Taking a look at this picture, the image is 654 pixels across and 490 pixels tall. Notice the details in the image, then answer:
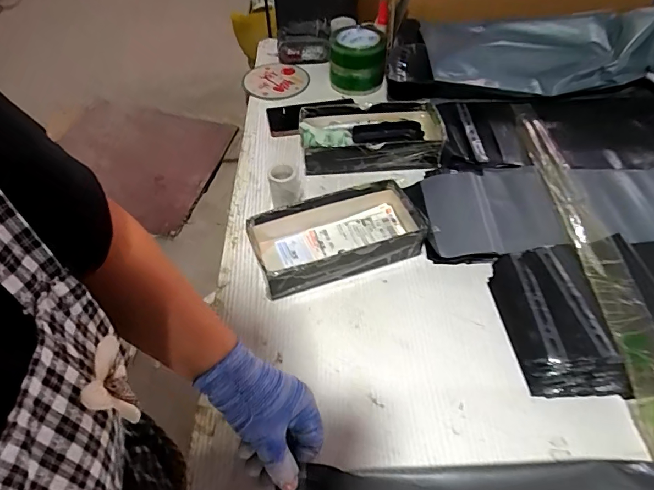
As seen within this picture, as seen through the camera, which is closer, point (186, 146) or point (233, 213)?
point (233, 213)

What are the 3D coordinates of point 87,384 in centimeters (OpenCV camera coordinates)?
(-12.8, 7.5, 22.7)

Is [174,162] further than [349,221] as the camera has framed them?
Yes

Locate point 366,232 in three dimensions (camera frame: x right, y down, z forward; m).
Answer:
(0.056, -0.018, 0.598)

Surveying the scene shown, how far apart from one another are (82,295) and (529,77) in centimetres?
84.3

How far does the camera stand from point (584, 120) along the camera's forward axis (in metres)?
0.790

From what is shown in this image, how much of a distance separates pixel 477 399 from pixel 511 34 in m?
0.710

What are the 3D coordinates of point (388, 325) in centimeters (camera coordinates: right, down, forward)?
(7.4, 9.7, 51.4)

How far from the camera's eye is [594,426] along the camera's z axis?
0.435 m

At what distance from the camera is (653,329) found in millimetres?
477

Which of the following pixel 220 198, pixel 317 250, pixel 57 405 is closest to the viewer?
pixel 57 405

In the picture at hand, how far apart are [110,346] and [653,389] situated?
0.510 metres

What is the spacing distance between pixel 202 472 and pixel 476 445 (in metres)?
0.272

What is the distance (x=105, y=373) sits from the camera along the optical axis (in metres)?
0.239

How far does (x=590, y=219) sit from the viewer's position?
581mm

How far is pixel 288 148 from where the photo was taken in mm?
719

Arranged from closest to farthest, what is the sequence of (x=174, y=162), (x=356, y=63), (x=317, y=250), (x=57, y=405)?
1. (x=57, y=405)
2. (x=317, y=250)
3. (x=356, y=63)
4. (x=174, y=162)

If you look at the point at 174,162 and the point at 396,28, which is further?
the point at 174,162

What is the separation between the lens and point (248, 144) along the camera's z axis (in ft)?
2.390

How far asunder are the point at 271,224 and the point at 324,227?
7.5 centimetres

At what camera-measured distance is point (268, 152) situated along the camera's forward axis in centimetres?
72.3

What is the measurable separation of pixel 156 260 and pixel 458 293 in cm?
36.1

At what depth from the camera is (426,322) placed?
1.696 ft
